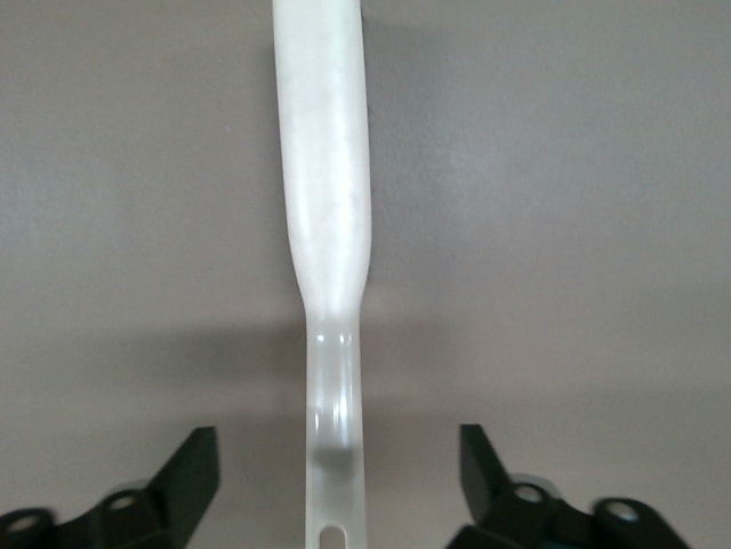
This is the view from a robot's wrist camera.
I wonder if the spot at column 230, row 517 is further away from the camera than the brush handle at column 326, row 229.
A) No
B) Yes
B
